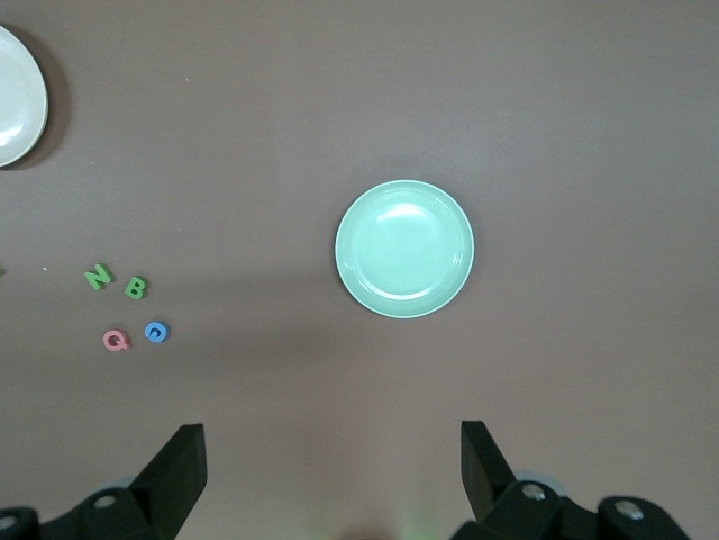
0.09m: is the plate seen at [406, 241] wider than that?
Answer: Yes
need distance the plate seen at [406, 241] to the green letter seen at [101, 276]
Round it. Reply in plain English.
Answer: It's about 0.46m.
